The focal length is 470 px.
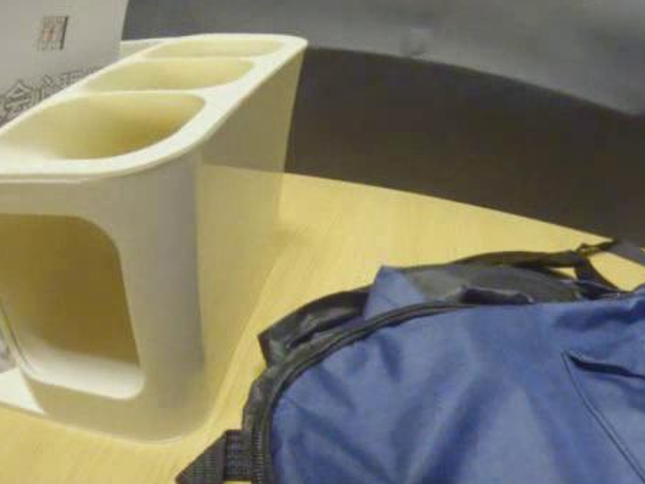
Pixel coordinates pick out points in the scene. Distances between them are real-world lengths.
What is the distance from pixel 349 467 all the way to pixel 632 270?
1.647 ft

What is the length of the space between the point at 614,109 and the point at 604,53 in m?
0.087

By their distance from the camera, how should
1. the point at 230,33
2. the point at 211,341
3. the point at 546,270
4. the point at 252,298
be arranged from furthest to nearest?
the point at 230,33 → the point at 546,270 → the point at 252,298 → the point at 211,341

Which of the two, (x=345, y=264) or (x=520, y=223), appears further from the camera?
(x=520, y=223)

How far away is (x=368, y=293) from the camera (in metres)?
0.293

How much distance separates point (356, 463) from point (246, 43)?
346 mm

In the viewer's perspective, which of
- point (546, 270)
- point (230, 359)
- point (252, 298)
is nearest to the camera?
point (230, 359)

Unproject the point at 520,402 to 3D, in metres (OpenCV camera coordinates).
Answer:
(0.092, 0.080, 0.193)

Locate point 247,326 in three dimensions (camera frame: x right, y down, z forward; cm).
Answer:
(-5.4, 6.7, 33.4)

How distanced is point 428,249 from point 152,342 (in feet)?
1.132

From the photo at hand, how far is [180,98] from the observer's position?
23.1 cm

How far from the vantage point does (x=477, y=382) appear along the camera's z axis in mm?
202

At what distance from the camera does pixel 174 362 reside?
8.15 inches

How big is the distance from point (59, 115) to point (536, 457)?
0.293 m

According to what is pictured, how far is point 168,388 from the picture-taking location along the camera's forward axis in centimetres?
21.2

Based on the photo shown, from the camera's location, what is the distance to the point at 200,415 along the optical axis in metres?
0.236

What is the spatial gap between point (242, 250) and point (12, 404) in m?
0.185

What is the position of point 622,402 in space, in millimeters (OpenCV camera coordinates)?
(162, 88, 204)

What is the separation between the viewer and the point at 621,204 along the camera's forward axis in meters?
0.564

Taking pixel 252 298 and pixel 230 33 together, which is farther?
pixel 230 33

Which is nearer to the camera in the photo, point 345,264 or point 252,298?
point 252,298

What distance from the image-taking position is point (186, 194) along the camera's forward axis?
0.168 meters

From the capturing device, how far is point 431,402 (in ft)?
0.641
